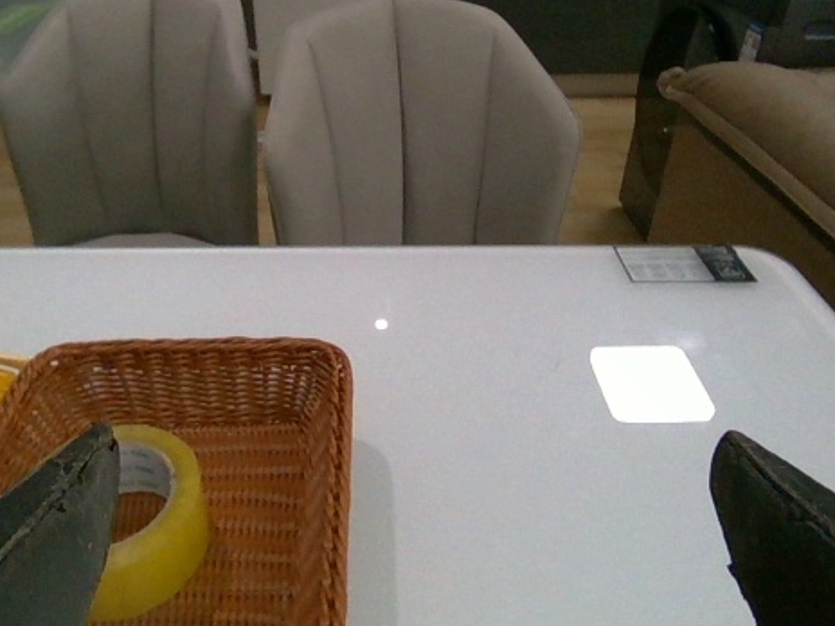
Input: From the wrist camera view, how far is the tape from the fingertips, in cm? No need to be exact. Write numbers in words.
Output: thirty-six centimetres
